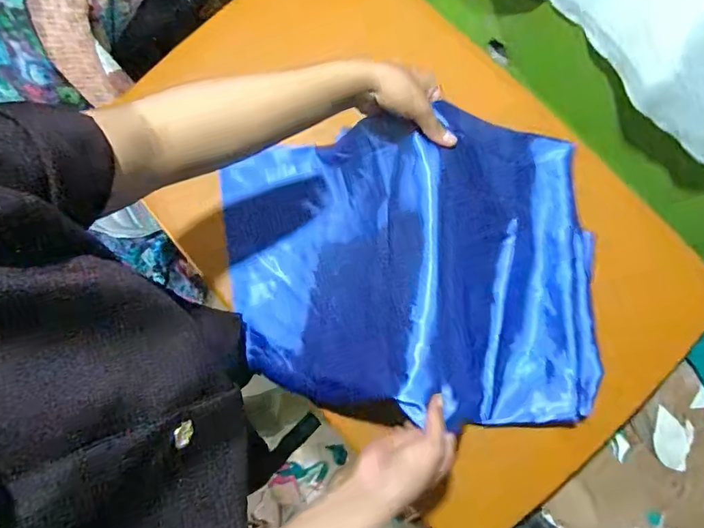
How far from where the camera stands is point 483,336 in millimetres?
597

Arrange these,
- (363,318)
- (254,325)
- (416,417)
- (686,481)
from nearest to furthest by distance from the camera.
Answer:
1. (416,417)
2. (363,318)
3. (254,325)
4. (686,481)

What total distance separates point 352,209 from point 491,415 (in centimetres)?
29.8

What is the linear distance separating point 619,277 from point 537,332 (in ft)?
0.421

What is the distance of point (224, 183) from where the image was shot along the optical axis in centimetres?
64.5

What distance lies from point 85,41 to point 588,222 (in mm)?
878

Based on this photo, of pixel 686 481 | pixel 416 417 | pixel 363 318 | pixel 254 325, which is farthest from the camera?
pixel 686 481

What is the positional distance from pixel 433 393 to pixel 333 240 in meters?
0.228

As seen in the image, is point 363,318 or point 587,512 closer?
point 363,318

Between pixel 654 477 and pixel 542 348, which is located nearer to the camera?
pixel 542 348

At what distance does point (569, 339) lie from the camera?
0.593m

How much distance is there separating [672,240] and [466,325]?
0.273 metres

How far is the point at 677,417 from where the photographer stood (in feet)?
2.279

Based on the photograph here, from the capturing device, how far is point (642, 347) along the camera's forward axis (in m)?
0.603

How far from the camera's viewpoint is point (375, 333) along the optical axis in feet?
1.773

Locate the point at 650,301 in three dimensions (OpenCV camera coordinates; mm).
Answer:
(356, 43, 605)

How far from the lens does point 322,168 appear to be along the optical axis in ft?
2.084

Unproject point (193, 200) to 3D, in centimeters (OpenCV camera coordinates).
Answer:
(-21.0, -8.4, 63.8)

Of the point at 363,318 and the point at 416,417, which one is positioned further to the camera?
the point at 363,318

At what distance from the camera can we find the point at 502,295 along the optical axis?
0.598 metres

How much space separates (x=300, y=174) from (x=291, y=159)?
0.023 meters

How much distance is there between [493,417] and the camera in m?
0.601

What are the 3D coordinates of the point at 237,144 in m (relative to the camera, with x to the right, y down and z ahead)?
(-0.103, -0.108, 0.435)
